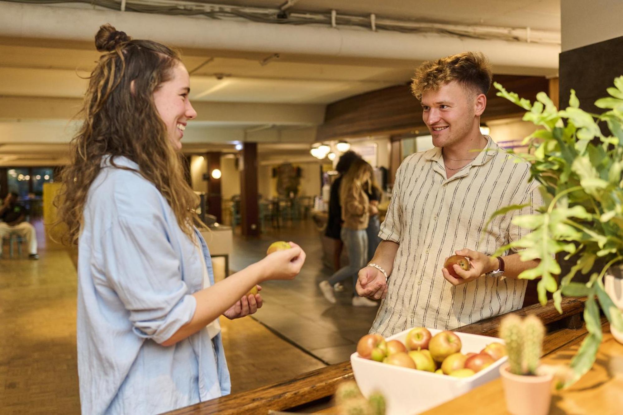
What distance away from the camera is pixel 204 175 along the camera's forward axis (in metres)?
20.0

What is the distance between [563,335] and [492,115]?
7099 mm

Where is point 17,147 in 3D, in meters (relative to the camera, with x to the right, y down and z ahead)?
(-9.78, -1.99, 19.08)

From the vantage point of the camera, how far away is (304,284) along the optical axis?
895cm

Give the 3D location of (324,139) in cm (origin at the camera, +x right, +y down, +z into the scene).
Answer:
(32, -166, 1398)

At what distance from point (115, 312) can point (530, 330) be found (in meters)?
0.94

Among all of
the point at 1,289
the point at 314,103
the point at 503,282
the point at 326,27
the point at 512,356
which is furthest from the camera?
the point at 314,103

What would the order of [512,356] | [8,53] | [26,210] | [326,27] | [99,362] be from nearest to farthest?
[512,356]
[99,362]
[326,27]
[8,53]
[26,210]

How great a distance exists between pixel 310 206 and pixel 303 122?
11.3 m

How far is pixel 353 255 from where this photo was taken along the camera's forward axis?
23.3 feet

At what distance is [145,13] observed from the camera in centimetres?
480

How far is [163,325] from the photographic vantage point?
1.30 metres

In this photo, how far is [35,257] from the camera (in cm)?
1283

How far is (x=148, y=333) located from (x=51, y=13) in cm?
408

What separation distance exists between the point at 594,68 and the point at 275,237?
41.8 ft

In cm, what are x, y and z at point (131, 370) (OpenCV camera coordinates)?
(-44, 40, 139)

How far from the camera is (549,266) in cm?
105

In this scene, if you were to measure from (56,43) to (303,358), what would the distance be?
3.52m

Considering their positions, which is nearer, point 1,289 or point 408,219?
point 408,219

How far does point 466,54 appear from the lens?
85.7 inches

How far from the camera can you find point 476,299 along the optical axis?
2.14 meters

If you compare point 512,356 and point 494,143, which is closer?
point 512,356
